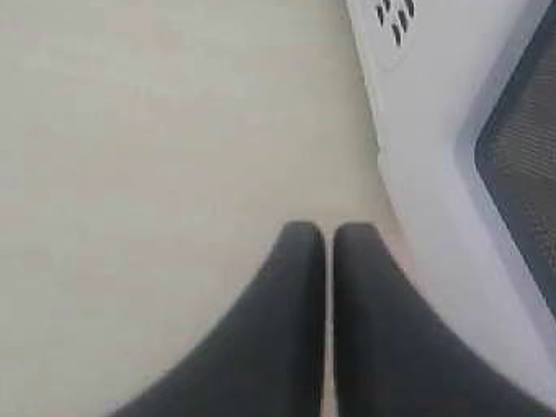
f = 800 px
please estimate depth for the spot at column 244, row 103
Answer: Maybe 44.8 centimetres.
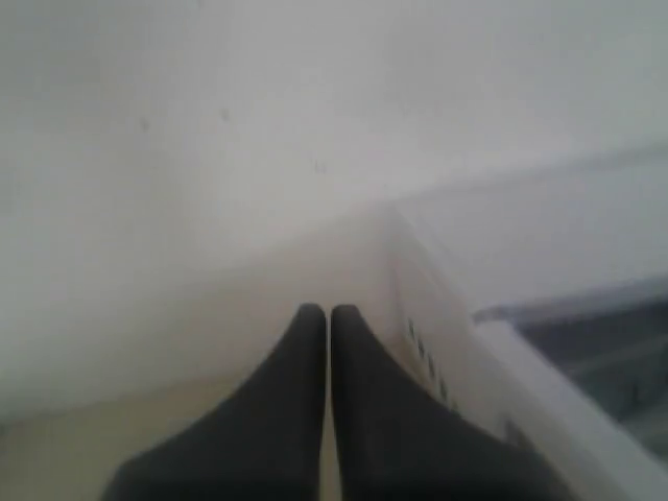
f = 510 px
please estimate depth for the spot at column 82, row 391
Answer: Maybe 71.1 centimetres.
